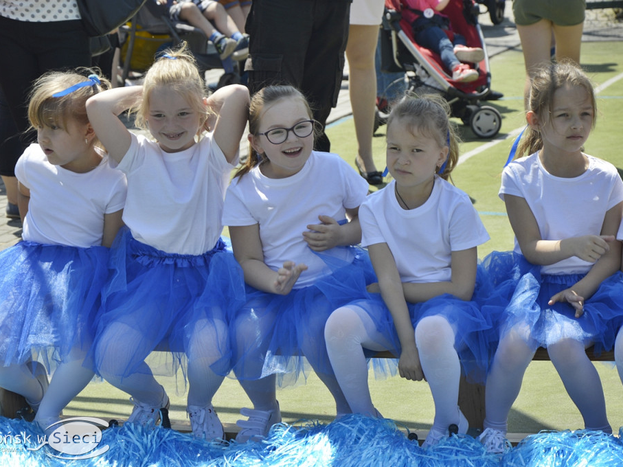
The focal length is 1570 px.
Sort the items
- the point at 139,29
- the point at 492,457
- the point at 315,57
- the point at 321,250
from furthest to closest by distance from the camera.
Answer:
1. the point at 139,29
2. the point at 315,57
3. the point at 321,250
4. the point at 492,457

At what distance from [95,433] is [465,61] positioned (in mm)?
8315

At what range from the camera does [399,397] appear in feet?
18.5

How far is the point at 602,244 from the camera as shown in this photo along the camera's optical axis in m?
4.68

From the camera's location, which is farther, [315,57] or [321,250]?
[315,57]

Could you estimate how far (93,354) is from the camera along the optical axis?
4870 millimetres

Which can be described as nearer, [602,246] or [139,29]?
[602,246]

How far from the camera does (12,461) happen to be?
4.60 metres

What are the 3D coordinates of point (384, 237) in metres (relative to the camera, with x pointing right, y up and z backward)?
(0.23, -0.01, -5.01)

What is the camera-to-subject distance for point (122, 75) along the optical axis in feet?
56.6

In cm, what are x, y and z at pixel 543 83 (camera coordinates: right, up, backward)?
(75, 48, -507)

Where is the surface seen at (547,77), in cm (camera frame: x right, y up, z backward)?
(76, 51, -508)

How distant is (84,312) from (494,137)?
782 cm

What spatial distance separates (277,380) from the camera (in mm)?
4917

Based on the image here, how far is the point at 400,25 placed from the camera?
1273 cm

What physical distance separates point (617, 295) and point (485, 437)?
57 centimetres

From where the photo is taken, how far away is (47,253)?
17.6 ft

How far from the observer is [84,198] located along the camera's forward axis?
544 centimetres

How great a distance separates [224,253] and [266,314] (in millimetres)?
412

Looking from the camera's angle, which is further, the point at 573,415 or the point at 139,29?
the point at 139,29

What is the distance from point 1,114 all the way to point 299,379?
418 cm

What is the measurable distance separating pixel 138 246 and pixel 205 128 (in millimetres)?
486

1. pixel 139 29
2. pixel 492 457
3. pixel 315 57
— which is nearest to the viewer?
pixel 492 457
